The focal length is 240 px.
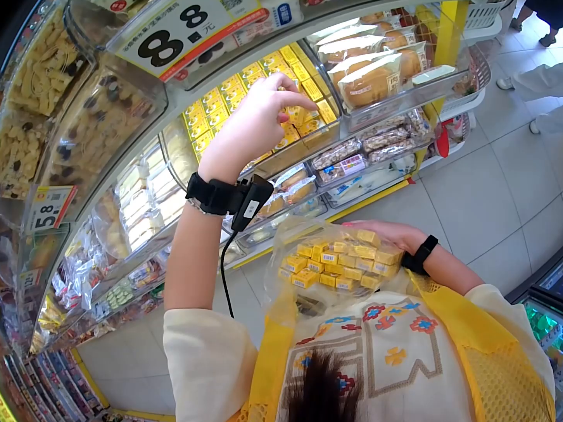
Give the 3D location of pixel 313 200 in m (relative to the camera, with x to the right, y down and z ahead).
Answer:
(0.101, -0.032, 0.752)

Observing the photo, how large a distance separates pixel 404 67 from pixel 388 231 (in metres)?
0.290

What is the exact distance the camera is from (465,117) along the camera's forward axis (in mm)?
710

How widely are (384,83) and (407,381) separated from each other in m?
0.337

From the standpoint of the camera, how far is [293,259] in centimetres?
36.3

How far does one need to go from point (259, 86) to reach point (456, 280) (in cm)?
41.4

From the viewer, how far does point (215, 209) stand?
253 millimetres

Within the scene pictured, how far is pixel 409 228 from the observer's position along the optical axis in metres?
0.372

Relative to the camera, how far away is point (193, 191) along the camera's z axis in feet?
0.796

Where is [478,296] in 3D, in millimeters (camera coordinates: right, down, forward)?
(298, 127, 253)

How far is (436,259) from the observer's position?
1.094 ft

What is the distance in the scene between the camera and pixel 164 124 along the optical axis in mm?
201

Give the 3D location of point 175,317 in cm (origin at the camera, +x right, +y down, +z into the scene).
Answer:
(-13.5, 12.6, 25.2)

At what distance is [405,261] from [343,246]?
0.158m

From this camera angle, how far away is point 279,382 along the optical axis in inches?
7.81

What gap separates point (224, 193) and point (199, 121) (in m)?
0.210

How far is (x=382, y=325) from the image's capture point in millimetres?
239

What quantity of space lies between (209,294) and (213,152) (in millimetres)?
171
